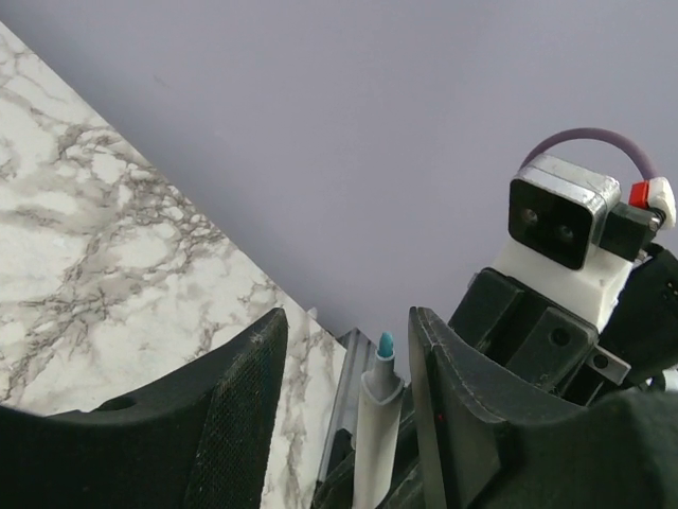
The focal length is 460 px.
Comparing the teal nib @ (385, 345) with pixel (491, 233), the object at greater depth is pixel (491, 233).
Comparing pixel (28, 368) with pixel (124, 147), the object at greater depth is pixel (124, 147).
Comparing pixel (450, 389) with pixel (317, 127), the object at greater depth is pixel (317, 127).
